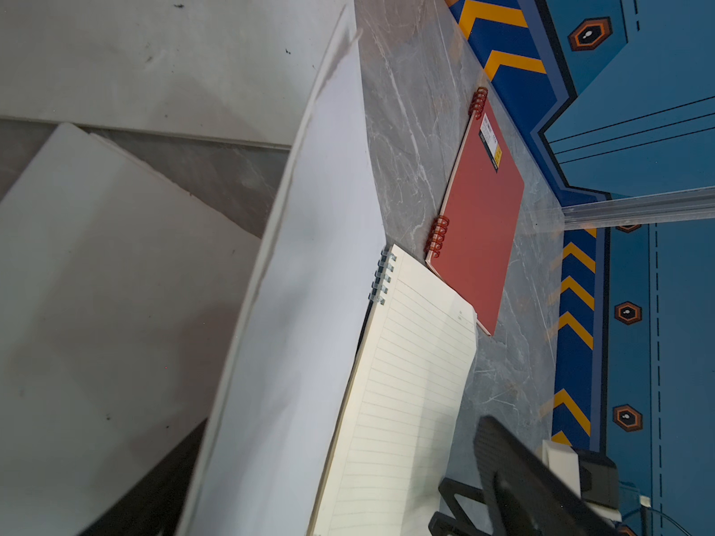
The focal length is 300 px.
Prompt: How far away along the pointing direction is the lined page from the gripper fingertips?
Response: Still 17.2 cm.

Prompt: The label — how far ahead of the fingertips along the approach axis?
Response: Around 38.3 cm forward.

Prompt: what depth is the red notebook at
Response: The depth is 37.7 cm.

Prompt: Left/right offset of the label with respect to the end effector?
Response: 18.8 cm to the right, roughly.

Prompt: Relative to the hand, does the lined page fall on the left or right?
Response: Right, judging by the image.

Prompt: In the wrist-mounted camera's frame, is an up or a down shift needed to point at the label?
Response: Should be up.

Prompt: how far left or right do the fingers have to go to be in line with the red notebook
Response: Around 14.9 cm to the right.

